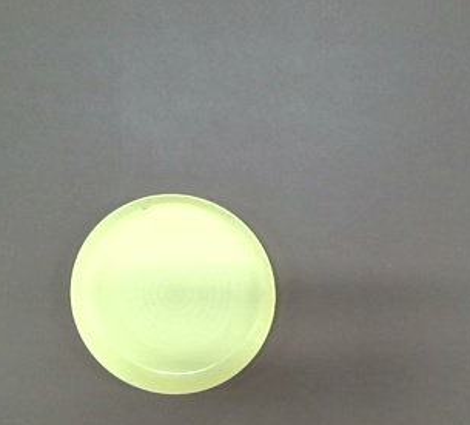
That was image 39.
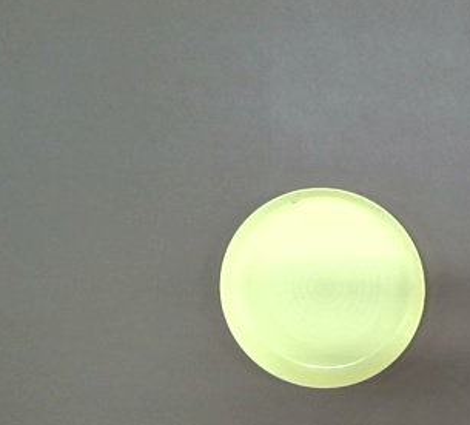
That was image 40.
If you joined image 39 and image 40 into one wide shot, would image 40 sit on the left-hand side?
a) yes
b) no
a) yes
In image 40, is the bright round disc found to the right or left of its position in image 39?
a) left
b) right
b) right
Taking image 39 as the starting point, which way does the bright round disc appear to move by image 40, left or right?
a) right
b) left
a) right
